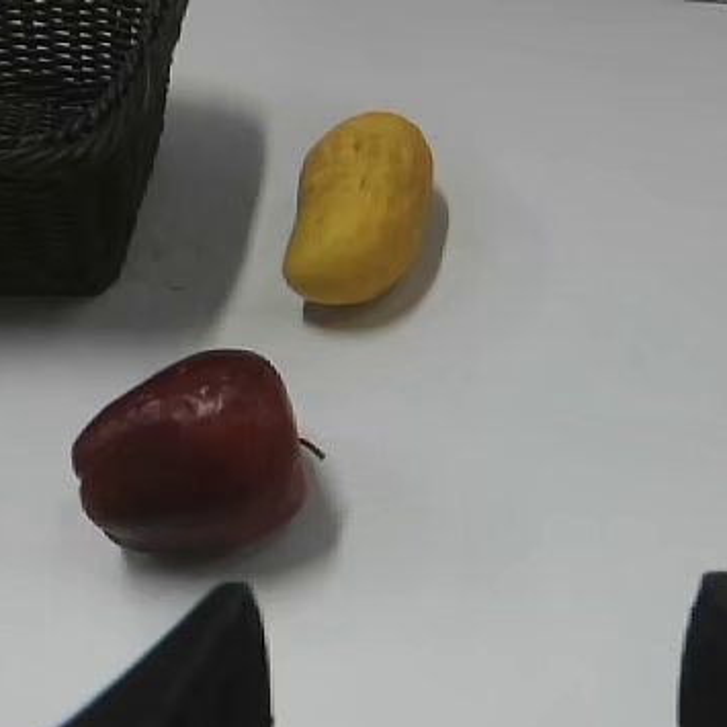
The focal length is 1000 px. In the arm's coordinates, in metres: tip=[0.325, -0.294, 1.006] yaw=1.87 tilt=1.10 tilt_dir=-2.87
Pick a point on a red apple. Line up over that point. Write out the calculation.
Red apple: at (195, 453)
Going straight down, the gripper lands: below the picture
Offset right in the picture ≈ -0.085 m
Offset up in the picture ≈ 0.157 m
Picture right, in the arm's axes = (cos(yaw), sin(yaw)) = (cos(1.87), sin(1.87)) = (-0.295, 0.956)
Picture up, in the arm's axes = (-sin(yaw), cos(yaw)) = (-0.956, -0.295)
Move = offset right × picture right + offset up × picture up = -0.085 × (-0.295, 0.956) + 0.157 × (-0.956, -0.295) = (-0.125, -0.128) m
New position = tip + move = (0.325, -0.294) + (-0.125, -0.128) = (0.200, -0.422) m
Distance to move = √((-0.125)² + (-0.128)²) = 0.179 m
Already lined up (within 0.02 m)? 0.179 ≥ 0.02, so no
